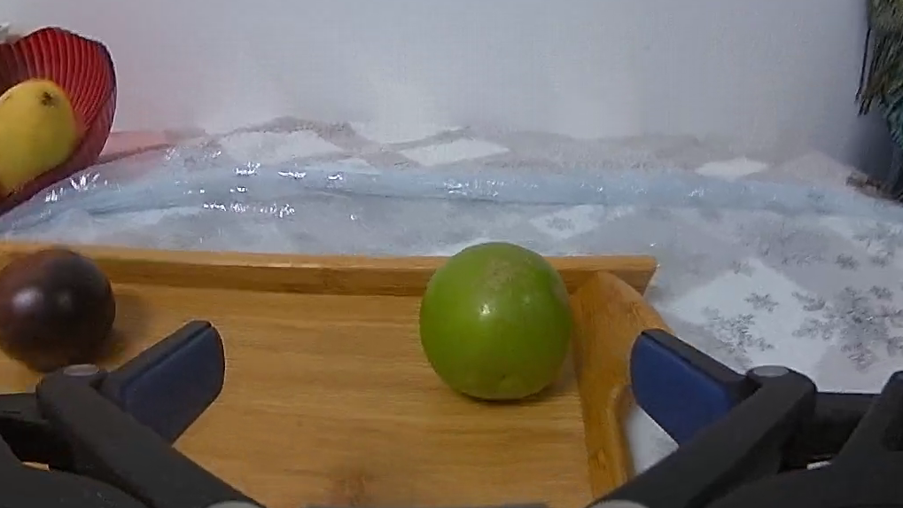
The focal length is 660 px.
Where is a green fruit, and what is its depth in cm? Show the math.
Location: (493, 326)
Opposite edges: (496, 242), (496, 399)
Size in the image = 399 - 242 = 157 px
Actual size: about 5.8 cm
Depth = focal length * actual size / size in the image = 660 * 5.8 / 157 = 24.4 cm
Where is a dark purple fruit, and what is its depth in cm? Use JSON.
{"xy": [50, 310], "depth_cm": 24.6}
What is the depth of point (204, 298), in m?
0.31
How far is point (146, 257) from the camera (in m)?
0.32
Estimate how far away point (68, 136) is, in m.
0.43
